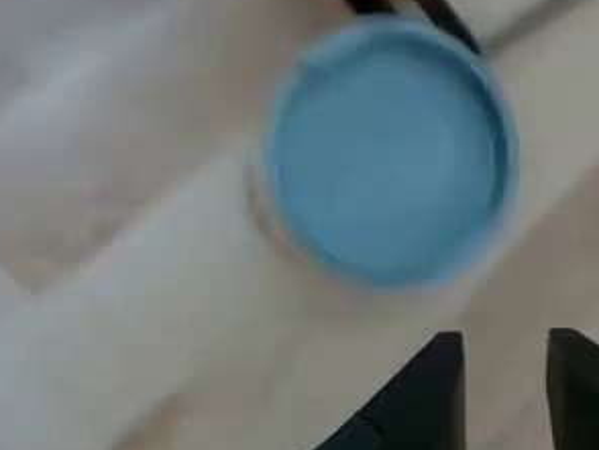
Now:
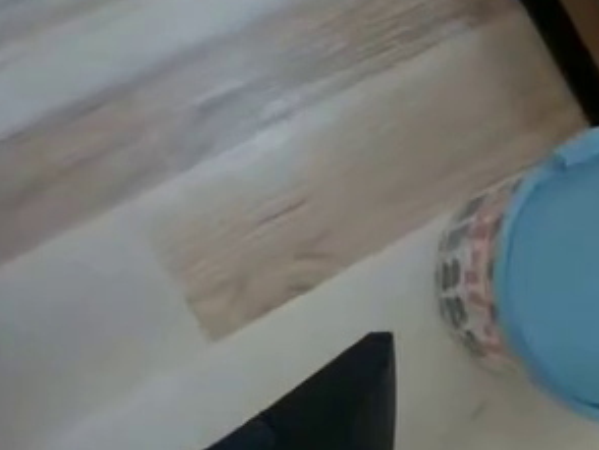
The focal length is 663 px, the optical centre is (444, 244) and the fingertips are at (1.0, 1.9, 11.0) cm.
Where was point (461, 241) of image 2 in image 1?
[252, 158]
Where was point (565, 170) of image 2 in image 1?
[322, 74]
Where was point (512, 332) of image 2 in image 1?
[295, 230]
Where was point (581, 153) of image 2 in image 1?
[332, 56]
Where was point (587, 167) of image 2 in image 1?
[344, 68]
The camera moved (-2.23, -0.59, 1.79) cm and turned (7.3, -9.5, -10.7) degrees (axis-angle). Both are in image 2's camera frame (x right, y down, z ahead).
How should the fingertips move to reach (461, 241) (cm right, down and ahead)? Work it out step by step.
Same point in image 1: (252, 158)
Lens distortion: small
With the camera's turn undone = (252, 158) rotated by (-7.3, 9.5, 10.7) degrees = (378, 221)
Parallax in x = 378 - 461 = -83 px
Pixels from centre = 378 - 444 = -66 px
Depth = (focal length × move right - pixels from centre × move ahead) / parallax = (663 × (-2.23) - (-66) × 1.79) / (-83) = (-1478.49 - (-118.14)) / (-83) = -1360.35 / (-83) = 16.4 cm
Right of the camera = (x - centre x) × depth / focal length = (461 - 444) × 16.4 / 663 = 0.4 cm
Down from the camera = (y - centre y) × depth / focal length = (241 - 244) × 16.4 / 663 = -0.1 cm
From the fingertips = (right, down, depth) - fingertips = (0.4, -0.1, 16.4) - (1.0, 1.9, 11.0) = (-0.6, -2.0, 5.4) cm
Between the fingers? no
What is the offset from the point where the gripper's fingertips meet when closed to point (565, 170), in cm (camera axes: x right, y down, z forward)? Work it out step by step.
Same point in image 1: (322, 74)
Lens distortion: small
With the camera's turn undone = (322, 74) rotated by (-7.3, 9.5, 10.7) degrees = (459, 154)
Parallax in x = 459 - 565 = -106 px
Pixels from centre = 459 - 444 = 15 px
Depth = (focal length × move right - pixels from centre × move ahead) / parallax = (663 × (-2.23) - 15 × 1.79) / (-106) = (-1478.49 - 26.85) / (-106) = -1505.34 / (-106) = 14.2 cm
Right of the camera = (x - centre x) × depth / focal length = (565 - 444) × 14.2 / 663 = 2.6 cm
Down from the camera = (y - centre y) × depth / focal length = (170 - 244) × 14.2 / 663 = -1.6 cm
From the fingertips = (right, down, depth) - fingertips = (2.6, -1.6, 14.2) - (1.0, 1.9, 11.0) = (1.6, -3.5, 3.2) cm
Between the fingers? no
